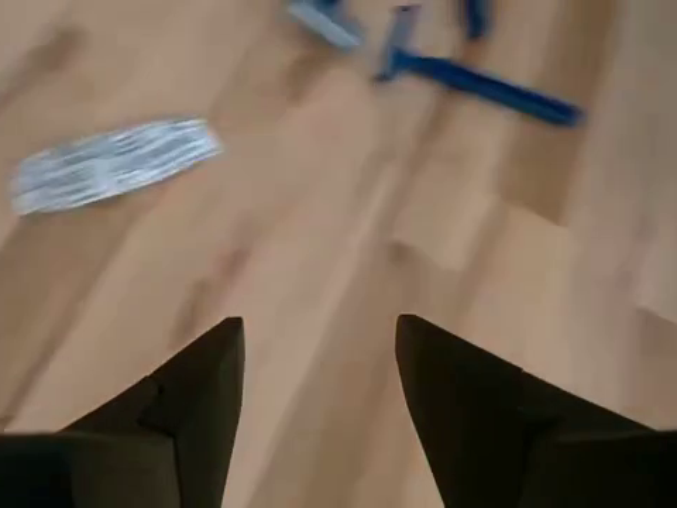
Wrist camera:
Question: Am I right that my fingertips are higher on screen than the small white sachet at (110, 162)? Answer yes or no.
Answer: No.

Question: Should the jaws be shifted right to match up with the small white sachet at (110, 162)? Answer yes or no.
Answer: No.

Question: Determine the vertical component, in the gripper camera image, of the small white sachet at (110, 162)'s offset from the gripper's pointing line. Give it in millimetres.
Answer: up by 24

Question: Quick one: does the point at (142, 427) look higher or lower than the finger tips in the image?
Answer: Lower.

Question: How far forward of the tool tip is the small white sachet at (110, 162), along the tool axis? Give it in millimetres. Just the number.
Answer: 97

